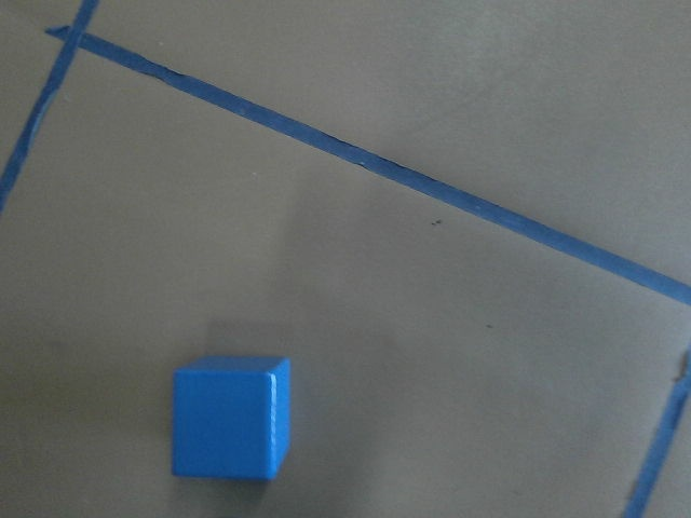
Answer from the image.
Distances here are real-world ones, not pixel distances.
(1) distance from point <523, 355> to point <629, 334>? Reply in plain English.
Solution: Roughly 6.1 centimetres.
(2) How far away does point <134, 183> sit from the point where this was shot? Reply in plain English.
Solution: I'd estimate 29.2 centimetres.
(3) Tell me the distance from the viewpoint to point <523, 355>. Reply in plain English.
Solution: It's about 28.1 centimetres away.
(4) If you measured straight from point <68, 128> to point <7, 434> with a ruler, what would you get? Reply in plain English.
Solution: It's about 18.2 centimetres.
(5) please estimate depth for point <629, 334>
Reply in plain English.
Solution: Approximately 27.9 centimetres.
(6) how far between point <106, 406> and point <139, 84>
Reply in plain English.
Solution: The distance is about 18.9 centimetres.
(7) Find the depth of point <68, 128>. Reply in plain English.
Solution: Somewhere near 29.5 centimetres.
